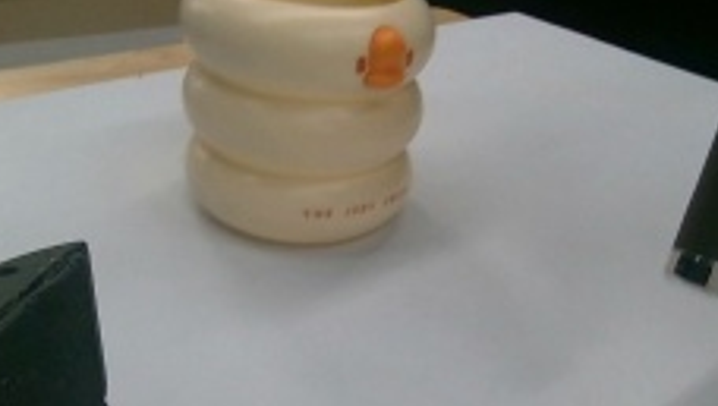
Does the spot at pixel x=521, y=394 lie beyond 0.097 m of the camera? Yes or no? yes
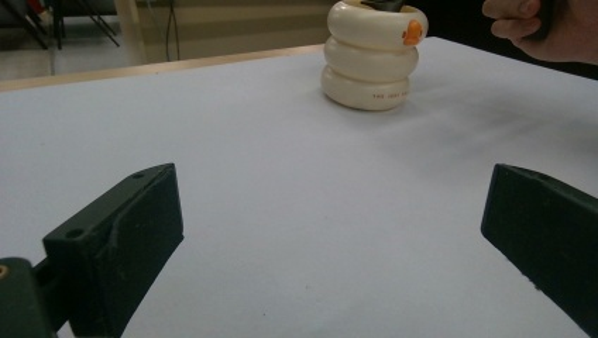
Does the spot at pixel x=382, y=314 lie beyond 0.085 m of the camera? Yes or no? yes
